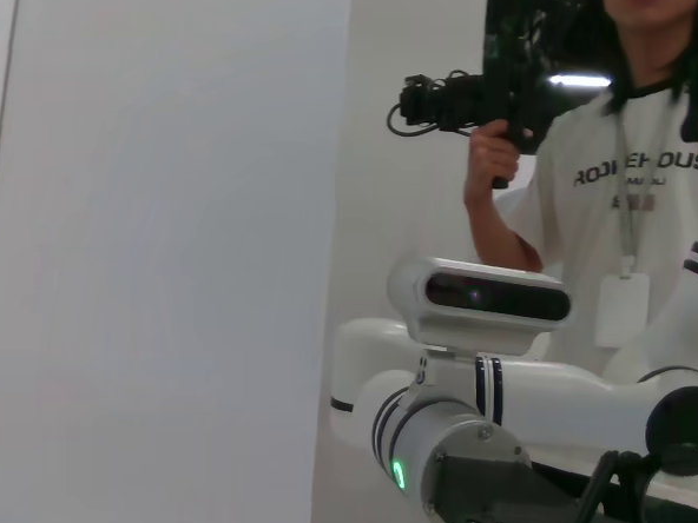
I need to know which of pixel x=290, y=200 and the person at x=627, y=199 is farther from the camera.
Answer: the person at x=627, y=199
